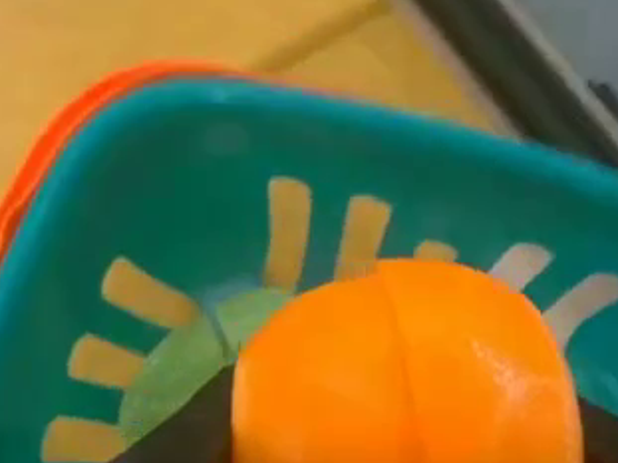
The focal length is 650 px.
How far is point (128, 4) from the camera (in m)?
0.276
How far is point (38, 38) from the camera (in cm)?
27.2
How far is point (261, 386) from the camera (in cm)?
8.3
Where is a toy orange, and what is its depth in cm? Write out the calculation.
Location: (406, 428)
Edges: (235, 457), (581, 449)
Size in pixels = sqrt((581 - 235)**2 + (457 - 449)**2) = 346 px
Actual size ~ 4.2 cm
Distance from the camera = focal length * actual size / size in pixels = 650 * 4.2 / 346 = 7.9 cm
